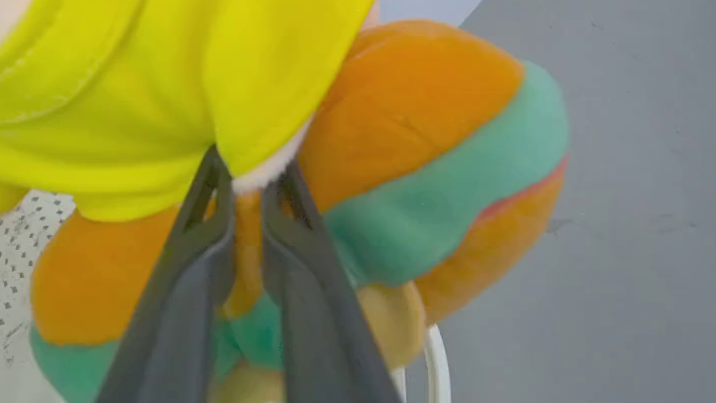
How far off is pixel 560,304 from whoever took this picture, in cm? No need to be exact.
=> About 60 cm.
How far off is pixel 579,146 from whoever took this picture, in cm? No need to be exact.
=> About 71 cm.
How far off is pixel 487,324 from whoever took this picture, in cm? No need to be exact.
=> About 55 cm.
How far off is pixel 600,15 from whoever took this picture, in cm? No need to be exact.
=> About 87 cm.
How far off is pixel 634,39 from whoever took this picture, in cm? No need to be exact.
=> About 87 cm.
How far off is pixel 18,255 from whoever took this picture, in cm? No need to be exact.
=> About 34 cm.
